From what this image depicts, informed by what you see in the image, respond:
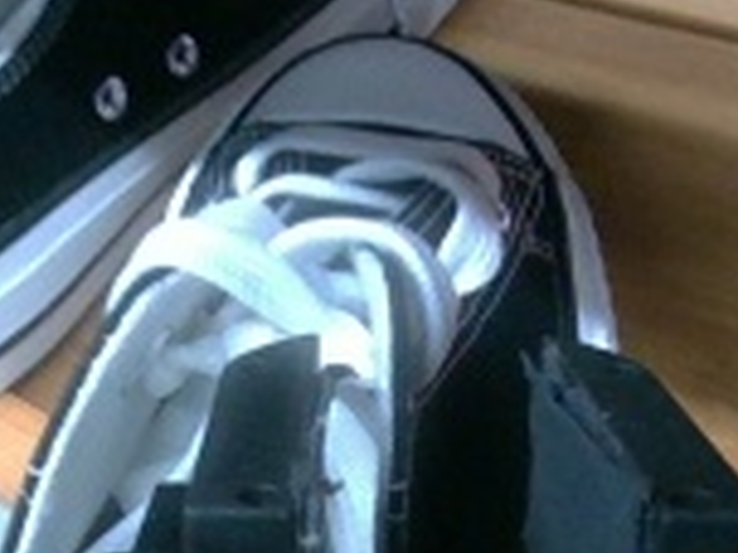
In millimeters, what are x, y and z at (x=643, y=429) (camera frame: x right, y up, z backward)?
(22, -13, -86)

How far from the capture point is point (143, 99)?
23.1 centimetres

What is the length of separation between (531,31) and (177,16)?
0.369ft

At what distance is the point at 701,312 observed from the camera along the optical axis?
0.736 ft

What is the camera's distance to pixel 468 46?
0.992 feet

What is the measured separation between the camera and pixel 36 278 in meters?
0.218

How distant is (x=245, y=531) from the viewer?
0.239ft

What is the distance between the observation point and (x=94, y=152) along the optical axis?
22.5cm

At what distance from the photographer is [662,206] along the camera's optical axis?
0.816 feet

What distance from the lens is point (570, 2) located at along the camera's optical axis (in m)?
0.310

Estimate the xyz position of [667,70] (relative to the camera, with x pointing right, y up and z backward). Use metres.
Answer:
(0.077, 0.053, -0.284)

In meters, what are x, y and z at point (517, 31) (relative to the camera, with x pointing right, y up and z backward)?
(0.041, 0.067, -0.304)

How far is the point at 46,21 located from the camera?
0.208 metres
